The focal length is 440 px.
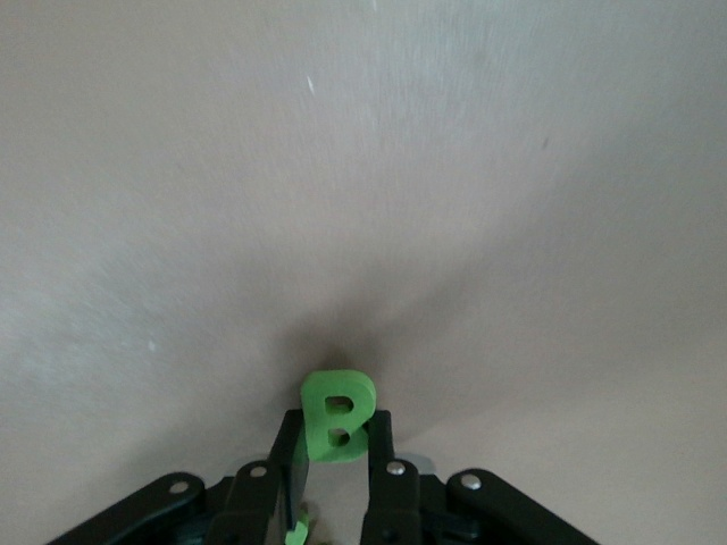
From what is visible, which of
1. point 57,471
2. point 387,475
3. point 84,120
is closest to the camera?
point 387,475

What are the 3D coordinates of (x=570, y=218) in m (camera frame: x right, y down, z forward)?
(0.072, -0.020, 0.155)

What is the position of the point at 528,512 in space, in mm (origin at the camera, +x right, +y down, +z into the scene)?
(36, 53, 97)

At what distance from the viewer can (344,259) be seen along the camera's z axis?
154mm

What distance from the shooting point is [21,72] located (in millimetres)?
139

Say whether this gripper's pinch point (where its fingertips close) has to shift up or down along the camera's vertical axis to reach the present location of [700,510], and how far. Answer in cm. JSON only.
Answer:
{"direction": "down", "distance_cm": 3.7}

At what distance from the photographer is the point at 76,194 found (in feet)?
0.479

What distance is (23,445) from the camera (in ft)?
0.529

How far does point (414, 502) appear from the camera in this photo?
100mm

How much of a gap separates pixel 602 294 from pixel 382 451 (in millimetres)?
98

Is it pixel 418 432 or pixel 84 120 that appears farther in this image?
pixel 418 432

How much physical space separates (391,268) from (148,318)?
3.45 inches

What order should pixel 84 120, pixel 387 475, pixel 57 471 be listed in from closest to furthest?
pixel 387 475
pixel 84 120
pixel 57 471

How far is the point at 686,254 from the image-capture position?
0.159 meters

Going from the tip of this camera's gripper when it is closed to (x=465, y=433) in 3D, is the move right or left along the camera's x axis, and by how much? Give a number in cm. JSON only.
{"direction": "right", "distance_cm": 4.9}

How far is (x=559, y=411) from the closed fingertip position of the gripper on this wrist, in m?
0.086

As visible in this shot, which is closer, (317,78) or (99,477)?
(317,78)

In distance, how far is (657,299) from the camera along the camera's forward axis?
162 millimetres

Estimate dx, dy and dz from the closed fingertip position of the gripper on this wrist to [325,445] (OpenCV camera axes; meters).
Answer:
(-0.003, -0.001, -0.013)

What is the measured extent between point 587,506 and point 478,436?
2.25 inches

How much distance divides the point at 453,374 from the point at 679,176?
0.107m

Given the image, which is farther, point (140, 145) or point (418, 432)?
point (418, 432)

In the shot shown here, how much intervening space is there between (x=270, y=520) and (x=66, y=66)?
148mm

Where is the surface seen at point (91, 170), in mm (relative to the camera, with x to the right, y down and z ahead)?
(-91, -34, 145)

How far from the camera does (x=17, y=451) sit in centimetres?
16.2

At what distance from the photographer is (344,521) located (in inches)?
6.81

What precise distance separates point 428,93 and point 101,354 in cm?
14.6
